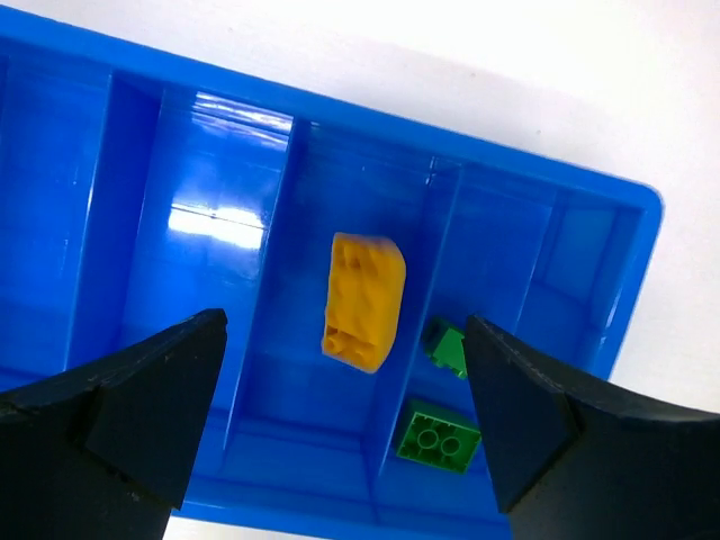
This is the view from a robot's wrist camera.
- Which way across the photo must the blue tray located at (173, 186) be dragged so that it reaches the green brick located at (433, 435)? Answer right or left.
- right
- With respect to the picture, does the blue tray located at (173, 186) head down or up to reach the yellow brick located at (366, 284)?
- down
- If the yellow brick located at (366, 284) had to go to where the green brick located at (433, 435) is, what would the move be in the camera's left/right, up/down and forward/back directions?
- right: 0.043 m, down: 0.095 m, forward: 0.053 m
